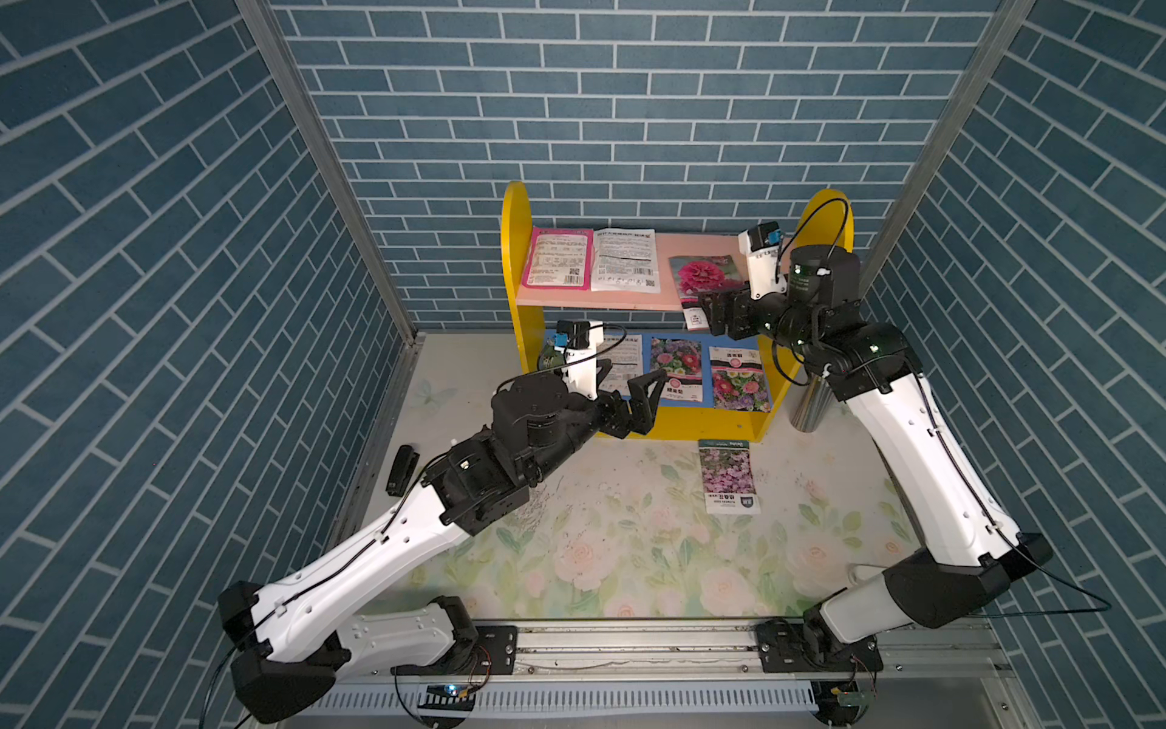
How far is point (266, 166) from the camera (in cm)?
74.6
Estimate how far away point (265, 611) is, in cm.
39.0
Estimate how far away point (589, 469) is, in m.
0.975
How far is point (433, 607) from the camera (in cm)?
64.1
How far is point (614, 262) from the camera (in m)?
0.766
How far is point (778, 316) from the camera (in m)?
0.551
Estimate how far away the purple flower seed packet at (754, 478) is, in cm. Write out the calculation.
Edge pixels: (749, 441), (760, 514)
Actual span ≈ 16.2 cm
Span in pixels = √((760 - 749)² + (514 - 441)²) = 74 px
Focal length ≈ 450 px
Distance from the camera = focal length · actual span / span in pixels = 450 · 16.2 / 74 = 98.5 cm
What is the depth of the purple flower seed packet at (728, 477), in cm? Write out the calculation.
Edge pixels: (702, 480), (753, 474)
Actual span ≈ 11.0 cm
Span in pixels = √((753 - 702)² + (480 - 474)²) = 51 px
Distance from the camera = focal length · actual span / span in pixels = 450 · 11.0 / 51 = 97.1 cm
